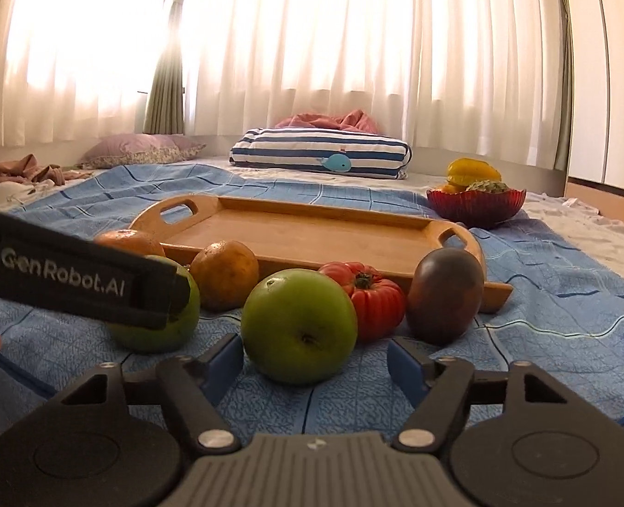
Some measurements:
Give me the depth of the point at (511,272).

33.0 centimeters

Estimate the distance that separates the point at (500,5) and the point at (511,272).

195.3 centimeters

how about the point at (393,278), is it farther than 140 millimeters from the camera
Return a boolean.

true

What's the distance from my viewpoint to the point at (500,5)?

135.0 centimeters

